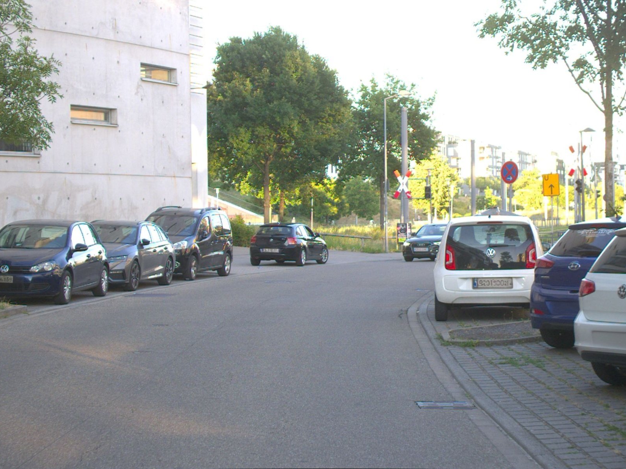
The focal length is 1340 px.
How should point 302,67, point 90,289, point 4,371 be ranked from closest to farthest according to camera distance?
point 4,371 < point 90,289 < point 302,67

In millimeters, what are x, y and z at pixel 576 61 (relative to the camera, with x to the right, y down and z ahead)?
(3376, -2208, 17177)

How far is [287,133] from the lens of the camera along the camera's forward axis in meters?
70.5

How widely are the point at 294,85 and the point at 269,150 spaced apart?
3378 millimetres

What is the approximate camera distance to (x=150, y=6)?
41.3m

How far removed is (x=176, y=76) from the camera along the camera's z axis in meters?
43.4

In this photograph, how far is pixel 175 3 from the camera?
42.6m

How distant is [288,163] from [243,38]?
696 cm

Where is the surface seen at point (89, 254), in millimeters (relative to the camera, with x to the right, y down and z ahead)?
(-4025, 352, 24202)

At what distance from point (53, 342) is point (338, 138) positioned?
52954 millimetres

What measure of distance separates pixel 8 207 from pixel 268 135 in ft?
101

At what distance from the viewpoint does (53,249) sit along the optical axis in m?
23.5

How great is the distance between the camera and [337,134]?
68.6 metres

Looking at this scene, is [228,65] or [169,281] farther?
[228,65]

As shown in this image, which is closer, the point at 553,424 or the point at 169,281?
the point at 553,424

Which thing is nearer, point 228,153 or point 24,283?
point 24,283

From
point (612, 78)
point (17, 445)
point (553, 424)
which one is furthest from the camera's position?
point (612, 78)

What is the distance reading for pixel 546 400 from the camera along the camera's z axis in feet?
37.8

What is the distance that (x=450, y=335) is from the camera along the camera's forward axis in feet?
55.8

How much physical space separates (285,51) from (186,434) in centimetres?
5797

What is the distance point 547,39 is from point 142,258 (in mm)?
12742

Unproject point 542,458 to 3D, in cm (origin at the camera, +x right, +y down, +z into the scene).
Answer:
(151, 147, 885)

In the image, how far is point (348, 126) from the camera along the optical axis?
2998 inches
